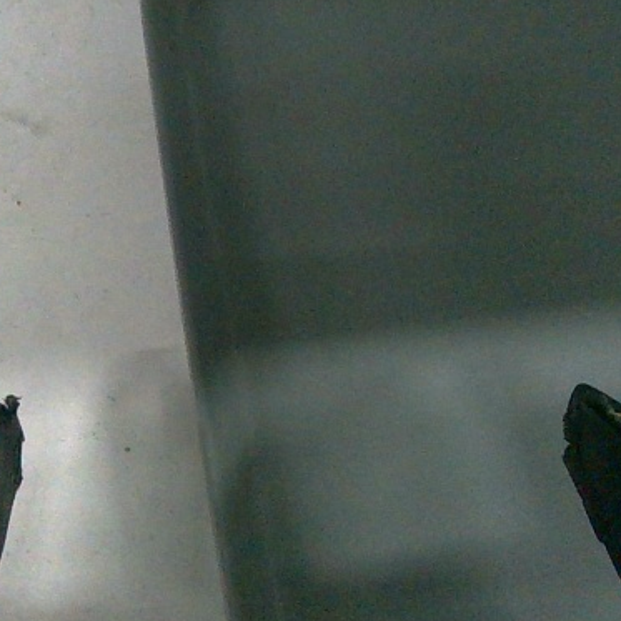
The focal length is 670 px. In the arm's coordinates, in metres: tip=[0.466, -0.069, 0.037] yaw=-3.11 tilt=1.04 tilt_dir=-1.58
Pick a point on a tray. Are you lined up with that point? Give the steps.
Tray: pixel (450, 155)
Going straight down, the gripper lands at: (270, 446)
Error right in the image ≈ 0.045 m
Error up in the image ≈ 0.067 m
Image right, in the arm's axes = (cos(yaw), sin(yaw)) = (cos(-3.11), sin(-3.11)) = (-1.000, -0.032)
Image up, in the arm's axes = (-sin(yaw), cos(yaw)) = (0.032, -1.000)
Move = error right * image right + error up * image up = 0.045 * (-1.000, -0.032) + 0.067 * (0.032, -1.000) = (-0.043, -0.068) m
New position = tip + move = (0.466, -0.069) + (-0.043, -0.068) = (0.423, -0.137) m
Length of the move = sqrt((-0.043)^2 + (-0.068)^2) = 0.080 m
Lined up (within 0.02 m)? 0.080 >= 0.02, so no
